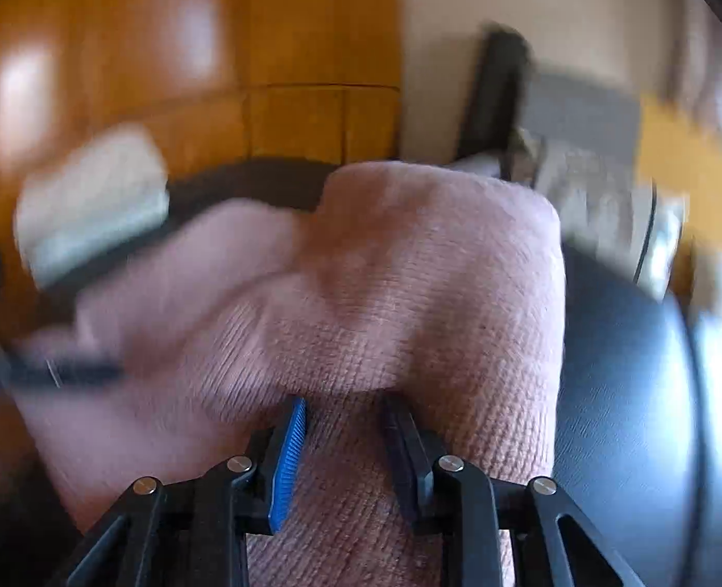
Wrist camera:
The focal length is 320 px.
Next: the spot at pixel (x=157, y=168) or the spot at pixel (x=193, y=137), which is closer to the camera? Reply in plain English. The spot at pixel (x=157, y=168) is closer.
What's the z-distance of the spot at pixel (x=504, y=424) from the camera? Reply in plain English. 8.1cm from the camera.
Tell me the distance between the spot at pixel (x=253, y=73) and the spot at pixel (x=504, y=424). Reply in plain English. 87.5cm
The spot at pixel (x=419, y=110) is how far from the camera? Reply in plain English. Approximately 114.4cm.
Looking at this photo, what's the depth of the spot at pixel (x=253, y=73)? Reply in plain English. I'd estimate 63.3cm.
